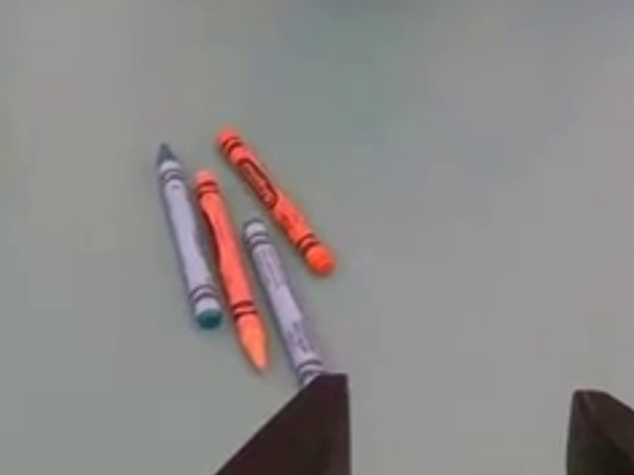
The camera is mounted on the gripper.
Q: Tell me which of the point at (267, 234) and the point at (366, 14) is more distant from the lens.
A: point at (366, 14)
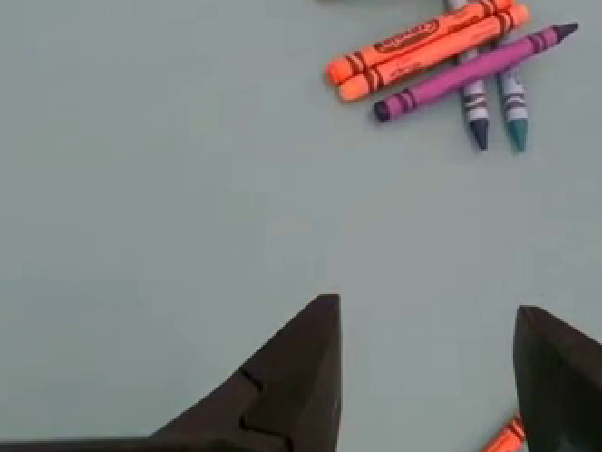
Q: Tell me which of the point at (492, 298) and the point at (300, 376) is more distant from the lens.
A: point at (492, 298)
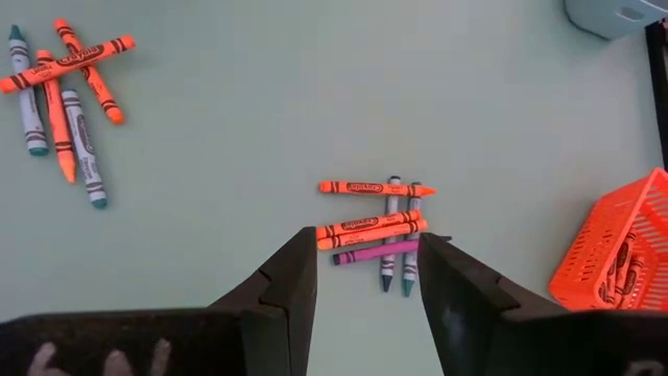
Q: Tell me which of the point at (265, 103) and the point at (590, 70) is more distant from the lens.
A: point at (590, 70)
